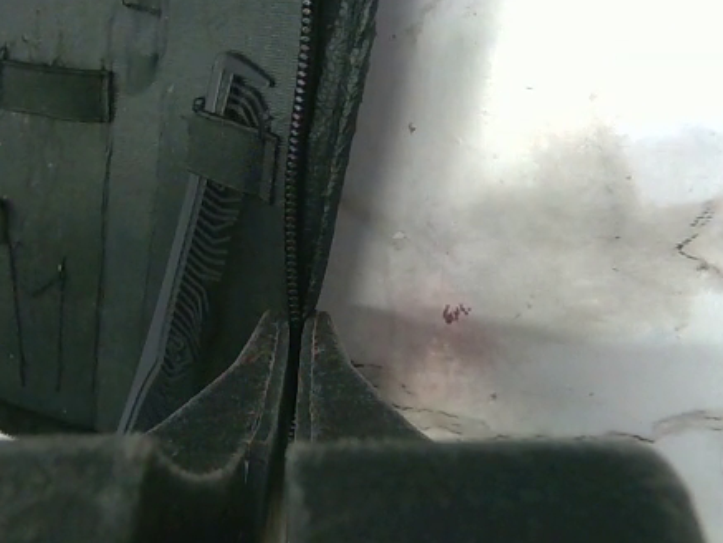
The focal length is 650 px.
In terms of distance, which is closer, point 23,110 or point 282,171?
point 282,171

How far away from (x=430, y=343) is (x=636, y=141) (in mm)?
65

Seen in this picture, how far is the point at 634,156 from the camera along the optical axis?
0.414 feet

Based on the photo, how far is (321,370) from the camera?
0.105 m

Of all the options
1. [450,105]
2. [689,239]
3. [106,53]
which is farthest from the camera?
[106,53]

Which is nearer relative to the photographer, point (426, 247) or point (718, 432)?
point (718, 432)

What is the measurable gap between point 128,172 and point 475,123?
0.332 feet

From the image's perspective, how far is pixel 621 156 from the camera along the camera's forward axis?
0.127 metres

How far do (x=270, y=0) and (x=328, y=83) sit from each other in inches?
0.96

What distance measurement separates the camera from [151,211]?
18.3cm

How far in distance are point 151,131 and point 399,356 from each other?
9.1 cm

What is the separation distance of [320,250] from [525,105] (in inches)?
2.11

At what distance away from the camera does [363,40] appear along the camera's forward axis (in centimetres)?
13.1

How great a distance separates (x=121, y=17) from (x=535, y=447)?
0.556 feet

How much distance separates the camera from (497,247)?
0.145 meters

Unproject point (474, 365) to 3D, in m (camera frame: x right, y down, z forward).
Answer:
(0.026, 0.022, 0.153)

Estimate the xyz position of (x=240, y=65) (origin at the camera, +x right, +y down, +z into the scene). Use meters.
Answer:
(-0.028, -0.047, 0.146)

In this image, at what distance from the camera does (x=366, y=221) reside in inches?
6.39

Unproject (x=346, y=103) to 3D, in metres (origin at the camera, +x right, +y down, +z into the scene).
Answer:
(-0.003, -0.035, 0.135)

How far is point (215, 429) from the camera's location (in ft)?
0.268

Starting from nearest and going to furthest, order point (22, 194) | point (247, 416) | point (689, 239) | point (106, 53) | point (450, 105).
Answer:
point (247, 416), point (689, 239), point (450, 105), point (106, 53), point (22, 194)

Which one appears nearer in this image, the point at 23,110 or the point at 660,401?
the point at 660,401

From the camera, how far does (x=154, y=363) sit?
0.173 m
